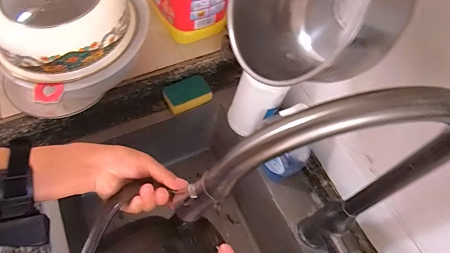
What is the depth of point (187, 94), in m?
0.70
